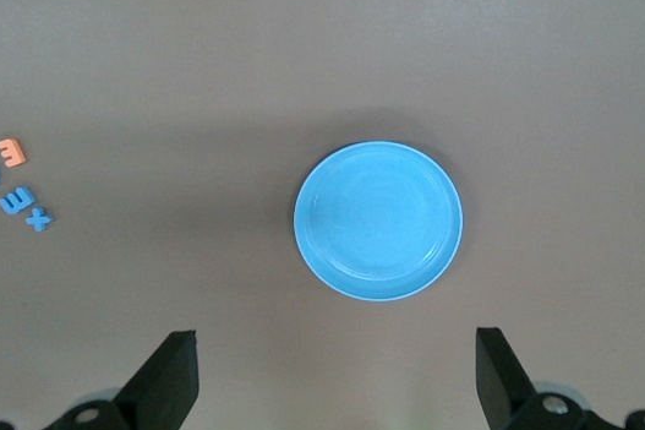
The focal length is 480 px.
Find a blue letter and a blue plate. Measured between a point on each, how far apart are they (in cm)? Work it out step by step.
Blue letter: at (20, 199), depth ≈ 57.6 cm
Blue plate: at (380, 211), depth ≈ 57.4 cm
Gap across the image ≈ 44.2 cm
Depth gap = 57.6 − 57.4 = 0.2 cm
Straight-line distance = √(gap across the image² + depth gap²) = √(44.2² + 0.2²) = 44.2 cm
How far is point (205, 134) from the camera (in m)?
0.561
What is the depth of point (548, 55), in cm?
53.0
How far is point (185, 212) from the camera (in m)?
0.583
